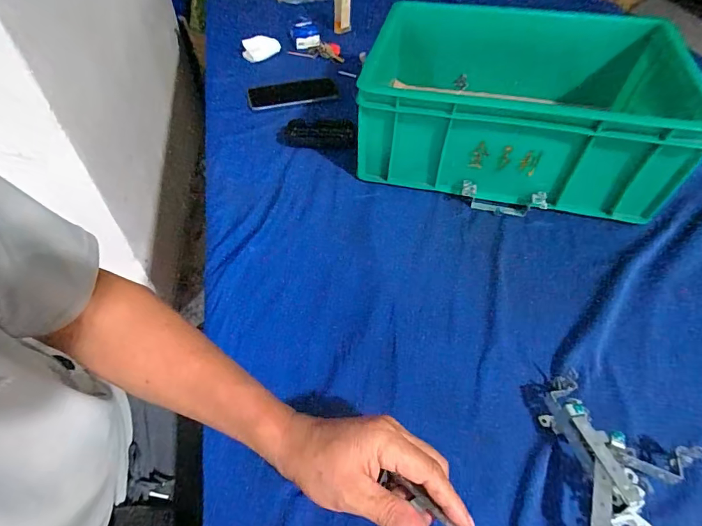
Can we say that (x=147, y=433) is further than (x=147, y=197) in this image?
No

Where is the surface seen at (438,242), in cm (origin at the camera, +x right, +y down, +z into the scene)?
(11.1, -2.6, 53.6)

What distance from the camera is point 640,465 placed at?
13.90 inches

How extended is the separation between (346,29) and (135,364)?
2.845 feet

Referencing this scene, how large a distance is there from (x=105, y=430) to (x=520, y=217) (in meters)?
0.543

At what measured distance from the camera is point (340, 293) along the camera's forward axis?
0.490 metres

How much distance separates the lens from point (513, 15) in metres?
0.653

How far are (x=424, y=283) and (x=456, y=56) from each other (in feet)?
1.570

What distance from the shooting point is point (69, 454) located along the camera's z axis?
0.300 metres

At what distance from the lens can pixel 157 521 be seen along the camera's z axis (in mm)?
375

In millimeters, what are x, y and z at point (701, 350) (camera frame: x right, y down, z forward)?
(356, 90, 446)

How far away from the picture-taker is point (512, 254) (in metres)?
0.529

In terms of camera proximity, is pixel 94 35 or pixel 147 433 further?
pixel 94 35

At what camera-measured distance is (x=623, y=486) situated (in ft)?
1.069

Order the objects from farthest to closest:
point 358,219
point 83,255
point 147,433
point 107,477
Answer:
1. point 358,219
2. point 147,433
3. point 107,477
4. point 83,255

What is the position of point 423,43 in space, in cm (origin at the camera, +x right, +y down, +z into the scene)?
(12.7, -39.0, 73.8)

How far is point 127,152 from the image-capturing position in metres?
1.248

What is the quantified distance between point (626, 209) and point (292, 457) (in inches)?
20.39

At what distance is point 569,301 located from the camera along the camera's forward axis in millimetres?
478

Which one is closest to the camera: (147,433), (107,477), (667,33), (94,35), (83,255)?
(83,255)

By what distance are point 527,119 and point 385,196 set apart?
195 millimetres

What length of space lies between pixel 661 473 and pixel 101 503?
0.468 metres
